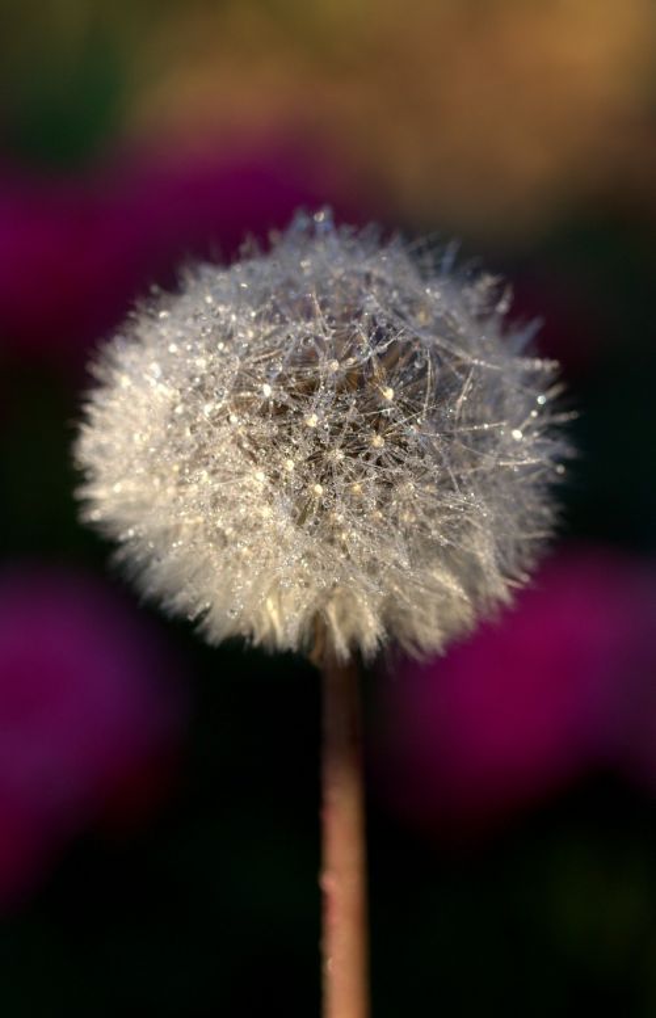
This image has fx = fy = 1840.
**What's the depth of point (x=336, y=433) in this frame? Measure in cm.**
Approx. 15 cm

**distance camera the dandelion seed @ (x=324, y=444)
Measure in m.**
Approx. 0.15 m

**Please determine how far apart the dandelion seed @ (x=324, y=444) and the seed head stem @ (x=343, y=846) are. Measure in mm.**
Approx. 34 mm

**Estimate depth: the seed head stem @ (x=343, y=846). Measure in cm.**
Approx. 15 cm

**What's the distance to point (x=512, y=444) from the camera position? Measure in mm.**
Approx. 159 mm

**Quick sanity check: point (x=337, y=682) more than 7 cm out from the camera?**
Yes

